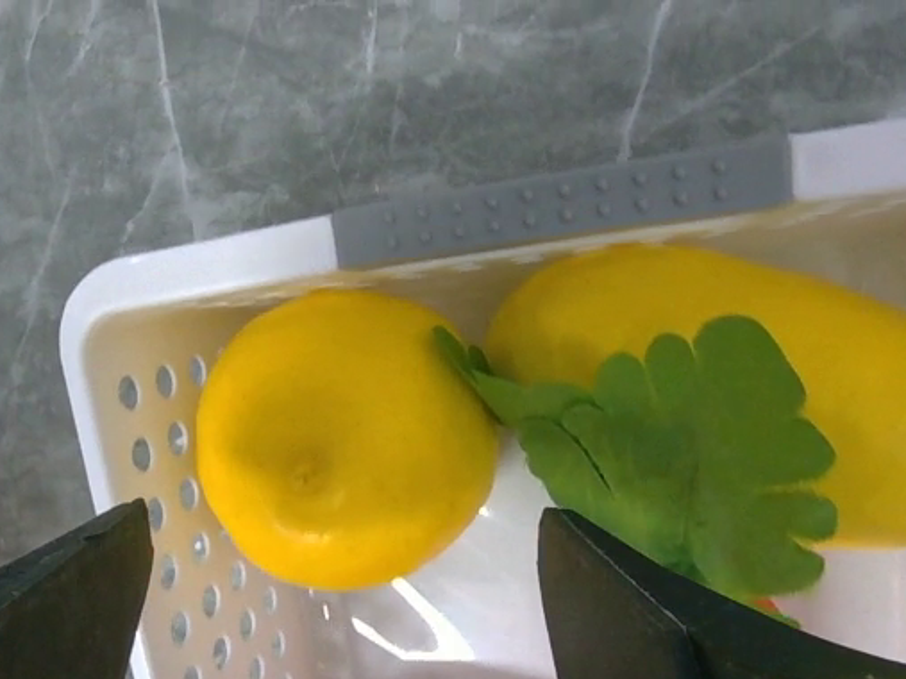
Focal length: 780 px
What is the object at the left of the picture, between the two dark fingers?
A round yellow fruit

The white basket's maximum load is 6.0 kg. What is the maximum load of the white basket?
The white basket's maximum load is 6.0 kg.

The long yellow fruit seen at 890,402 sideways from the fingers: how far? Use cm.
10.4cm right.

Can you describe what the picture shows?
Two dark gripper fingers are over a white basket on a grey marbled surface, with a round yellow fruit, a longer yellow fruit and a green leafy piece inside.

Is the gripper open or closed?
The gripper is open.

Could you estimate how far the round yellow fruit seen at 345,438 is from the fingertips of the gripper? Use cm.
2.5cm.

